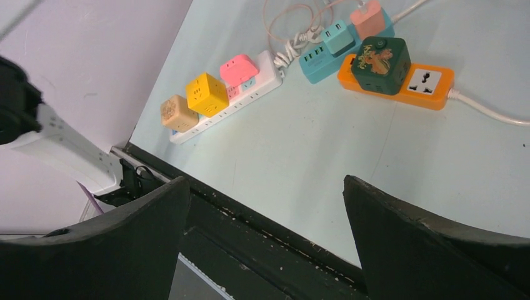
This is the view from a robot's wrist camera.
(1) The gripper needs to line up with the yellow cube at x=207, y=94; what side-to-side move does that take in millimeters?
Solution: left by 115mm
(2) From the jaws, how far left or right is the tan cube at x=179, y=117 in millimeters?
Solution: left by 180mm
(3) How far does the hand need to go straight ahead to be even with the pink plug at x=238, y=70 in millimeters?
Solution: 363mm
